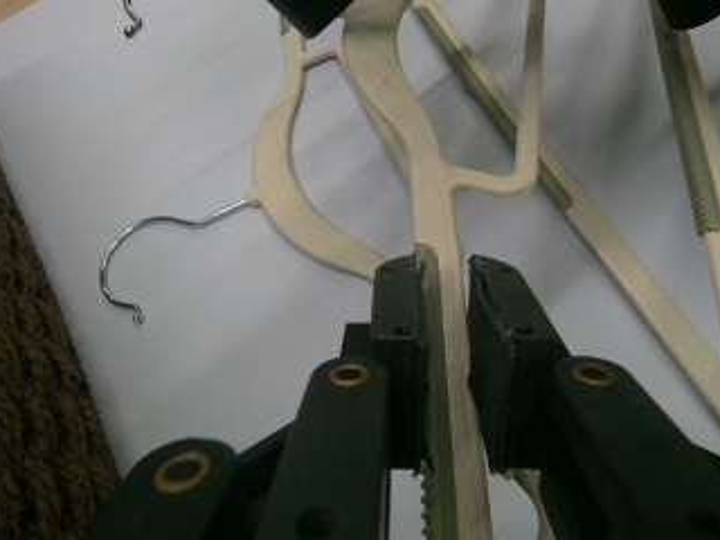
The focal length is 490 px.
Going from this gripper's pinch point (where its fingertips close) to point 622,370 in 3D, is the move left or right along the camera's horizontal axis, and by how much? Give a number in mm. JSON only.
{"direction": "right", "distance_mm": 21}

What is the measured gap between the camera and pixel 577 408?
0.205 ft

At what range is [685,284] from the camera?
0.172 meters

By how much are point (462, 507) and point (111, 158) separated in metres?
0.261

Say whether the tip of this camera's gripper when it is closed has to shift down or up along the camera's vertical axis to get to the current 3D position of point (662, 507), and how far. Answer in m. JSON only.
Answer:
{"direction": "down", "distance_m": 0.016}

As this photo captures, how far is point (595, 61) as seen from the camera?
22.8 centimetres

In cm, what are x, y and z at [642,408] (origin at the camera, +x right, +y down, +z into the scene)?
(3.7, 1.8, 6.1)

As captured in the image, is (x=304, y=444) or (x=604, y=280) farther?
(x=604, y=280)

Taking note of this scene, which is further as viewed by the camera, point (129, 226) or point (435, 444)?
point (129, 226)

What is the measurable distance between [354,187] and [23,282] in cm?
14.4

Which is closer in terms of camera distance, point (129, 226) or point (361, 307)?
point (361, 307)

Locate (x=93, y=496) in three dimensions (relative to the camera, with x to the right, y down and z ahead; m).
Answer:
(-0.084, 0.072, 0.160)

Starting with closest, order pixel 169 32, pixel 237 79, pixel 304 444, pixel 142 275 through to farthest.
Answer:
pixel 304 444 < pixel 142 275 < pixel 237 79 < pixel 169 32

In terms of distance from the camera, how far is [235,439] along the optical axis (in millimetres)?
187

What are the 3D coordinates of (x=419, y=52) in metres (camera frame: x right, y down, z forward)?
(0.032, -0.115, 0.255)

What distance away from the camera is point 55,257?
247 mm

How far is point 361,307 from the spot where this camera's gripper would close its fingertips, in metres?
0.088

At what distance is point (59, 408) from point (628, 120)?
0.253 m

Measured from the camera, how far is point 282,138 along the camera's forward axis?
0.814 feet

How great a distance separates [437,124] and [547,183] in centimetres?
6.1

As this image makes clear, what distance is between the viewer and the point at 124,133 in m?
0.277

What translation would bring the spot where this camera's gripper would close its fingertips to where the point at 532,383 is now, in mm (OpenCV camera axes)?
(9, 10, -37)

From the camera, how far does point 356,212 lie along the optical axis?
22.0 cm

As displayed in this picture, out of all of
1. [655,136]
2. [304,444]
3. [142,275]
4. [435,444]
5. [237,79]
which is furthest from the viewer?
[237,79]

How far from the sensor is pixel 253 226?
229mm
